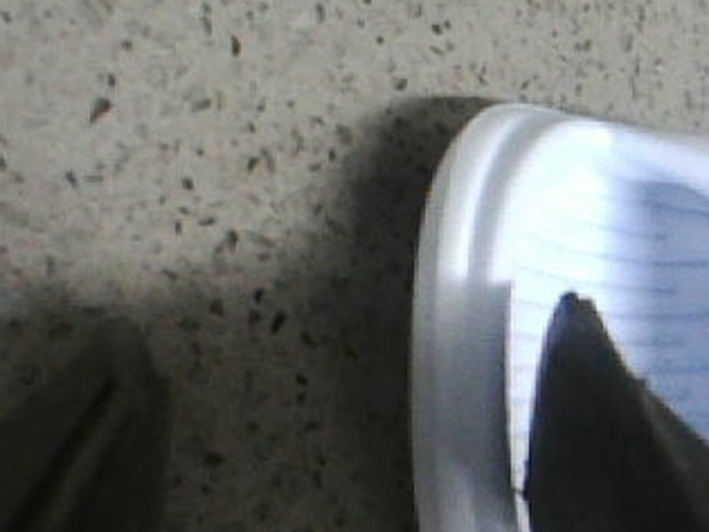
line length the surface at x=442, y=21 to the surface at x=320, y=233	0.04m.
farther from camera (the surface at x=458, y=66 vs the surface at x=230, y=68)	The surface at x=458, y=66.
depth at the surface at x=494, y=242	0.14m.
depth at the surface at x=442, y=21	0.17m.
the surface at x=160, y=176-the surface at x=363, y=95 closer to camera	The surface at x=160, y=176.
the surface at x=320, y=233 depth (from camera)	0.15m.
